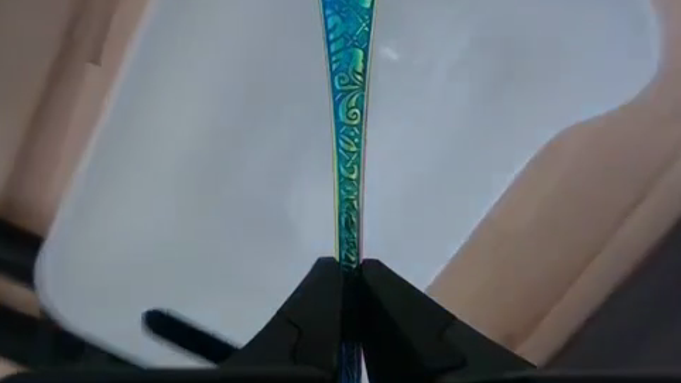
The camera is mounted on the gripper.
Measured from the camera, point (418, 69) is 0.220 m away.
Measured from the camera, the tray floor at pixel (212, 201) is 0.230 m away.
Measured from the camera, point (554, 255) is 0.259 m away.
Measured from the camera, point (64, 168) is 0.231 m away.
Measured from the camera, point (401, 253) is 0.254 m away.
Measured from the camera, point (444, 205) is 0.246 m away.
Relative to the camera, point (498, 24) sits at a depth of 0.216 m.
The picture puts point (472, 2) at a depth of 0.212 m.
